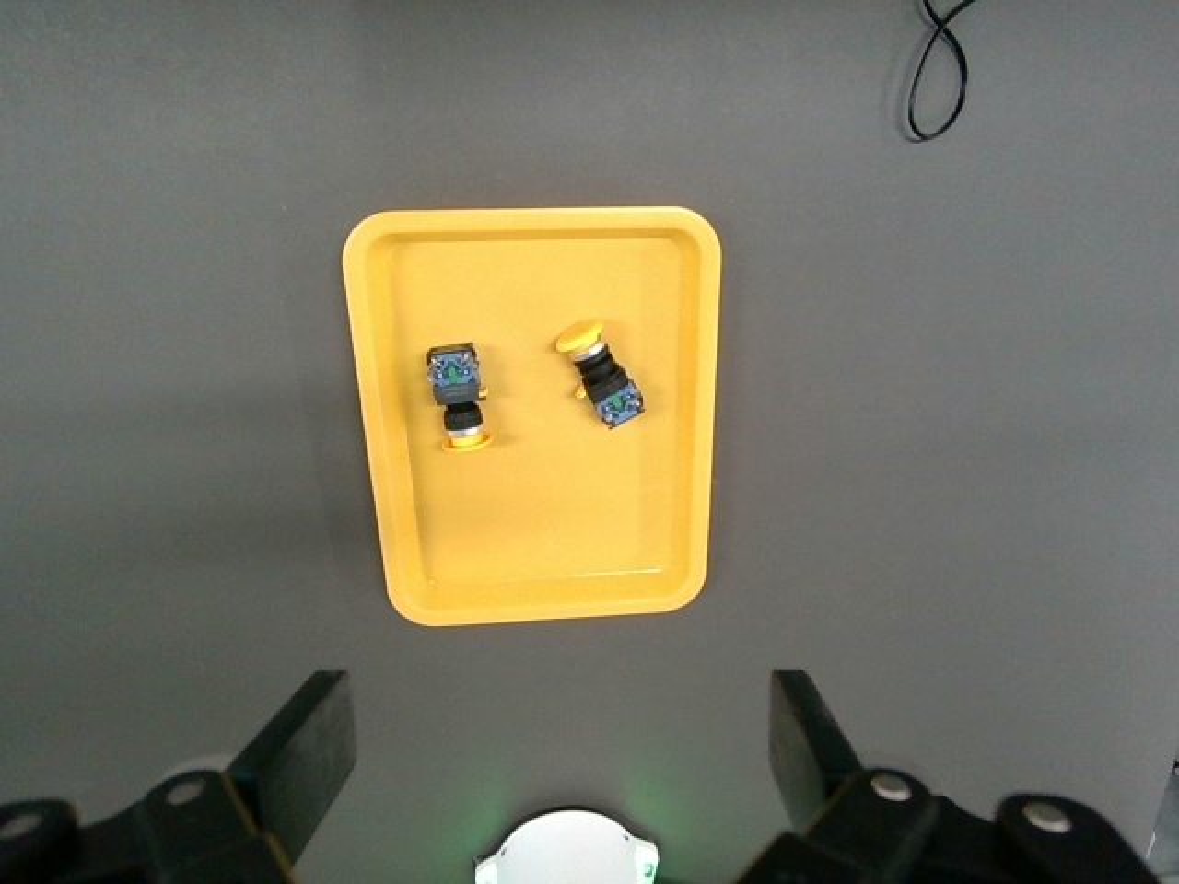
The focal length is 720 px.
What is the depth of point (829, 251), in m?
0.541
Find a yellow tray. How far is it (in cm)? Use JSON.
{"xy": [575, 516], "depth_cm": 61.2}
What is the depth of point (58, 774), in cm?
67.2
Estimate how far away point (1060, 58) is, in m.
0.503
